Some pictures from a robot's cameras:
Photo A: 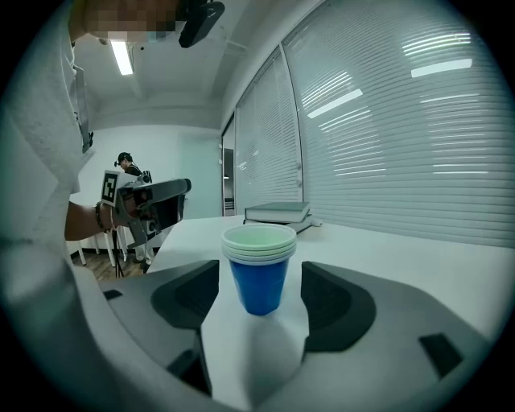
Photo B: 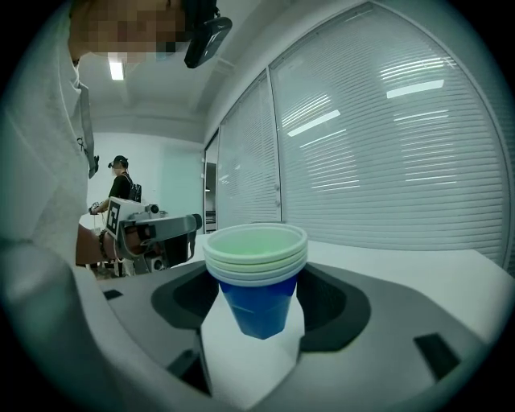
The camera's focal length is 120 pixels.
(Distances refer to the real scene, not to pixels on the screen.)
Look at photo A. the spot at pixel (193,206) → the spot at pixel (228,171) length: 1.03 meters
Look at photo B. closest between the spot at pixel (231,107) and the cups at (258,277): the cups at (258,277)
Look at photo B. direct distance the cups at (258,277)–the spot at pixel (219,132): 2.06 meters
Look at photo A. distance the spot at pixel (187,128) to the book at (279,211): 2.80 meters
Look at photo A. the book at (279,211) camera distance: 0.32 meters
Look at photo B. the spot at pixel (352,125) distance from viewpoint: 0.39 meters
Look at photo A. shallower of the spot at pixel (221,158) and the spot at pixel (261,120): the spot at pixel (261,120)
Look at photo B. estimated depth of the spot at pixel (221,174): 1.52 meters
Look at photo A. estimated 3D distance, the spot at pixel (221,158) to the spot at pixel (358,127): 2.48 meters
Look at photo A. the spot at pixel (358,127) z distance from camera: 0.35 meters
